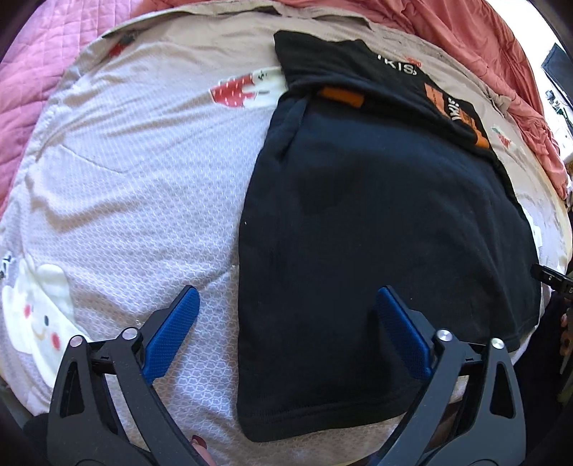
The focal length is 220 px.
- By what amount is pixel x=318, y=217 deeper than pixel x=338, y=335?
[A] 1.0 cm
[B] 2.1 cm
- [B] 2.1 cm
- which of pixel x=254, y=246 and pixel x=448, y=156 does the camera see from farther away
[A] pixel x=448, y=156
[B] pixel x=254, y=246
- [A] pixel x=448, y=156
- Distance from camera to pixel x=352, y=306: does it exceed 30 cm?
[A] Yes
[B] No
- [B] No
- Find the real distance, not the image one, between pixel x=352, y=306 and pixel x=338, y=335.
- 1.8 cm
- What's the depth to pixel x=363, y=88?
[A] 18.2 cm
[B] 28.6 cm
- [A] 18.2 cm
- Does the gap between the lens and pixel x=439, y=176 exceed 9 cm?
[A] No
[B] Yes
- [B] Yes
